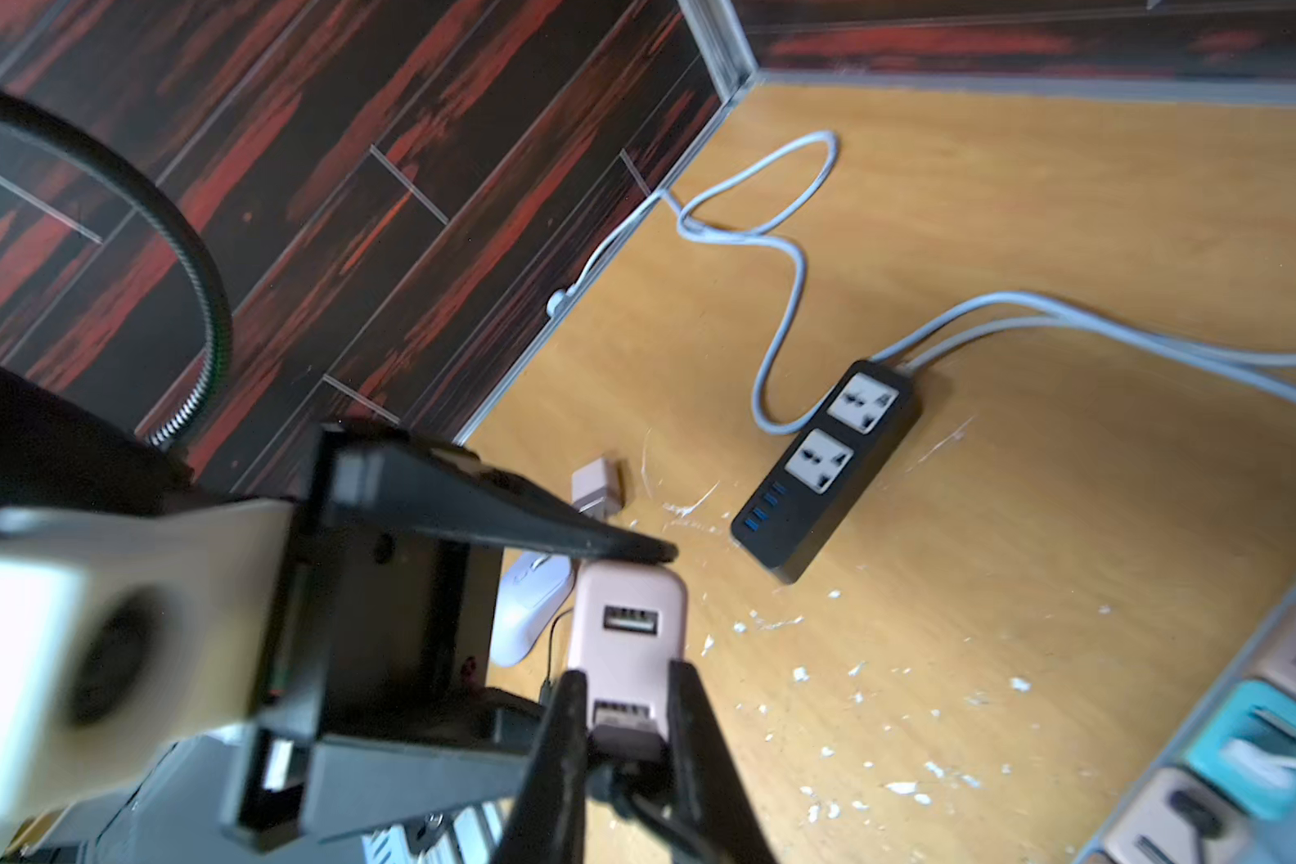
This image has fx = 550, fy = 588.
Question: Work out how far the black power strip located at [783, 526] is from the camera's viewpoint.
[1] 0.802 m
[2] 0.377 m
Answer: 2

